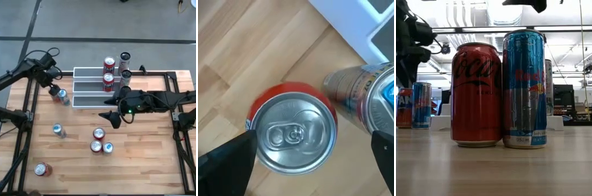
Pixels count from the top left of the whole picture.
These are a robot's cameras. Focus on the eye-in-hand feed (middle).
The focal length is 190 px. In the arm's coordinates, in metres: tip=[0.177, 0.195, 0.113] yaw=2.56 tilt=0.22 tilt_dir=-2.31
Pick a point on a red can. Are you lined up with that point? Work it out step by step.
Red can: pixel (291, 136)
Where the gripper would land: (313, 135)
Error right in the picture ~ -0.014 m
Error up in the picture ~ 0.000 m
Picture right, in the arm's axes = (cos(yaw), sin(yaw)) = (cos(2.56), sin(2.56)) = (-0.836, 0.549)
Picture up, in the arm's axes = (-sin(yaw), cos(yaw)) = (-0.549, -0.836)
Move = error right * picture right + error up * picture up = -0.014 * (-0.836, 0.549) + 0.000 * (-0.549, -0.836) = (0.012, -0.008) m
Target = tip + move = (0.177, 0.195) + (0.012, -0.008) = (0.189, 0.187) m
Distance to move = sqrt(0.012**2 + (-0.008)**2) = 0.014 m
Lined up (within 0.02 m)? 0.014 < 0.02, so yes
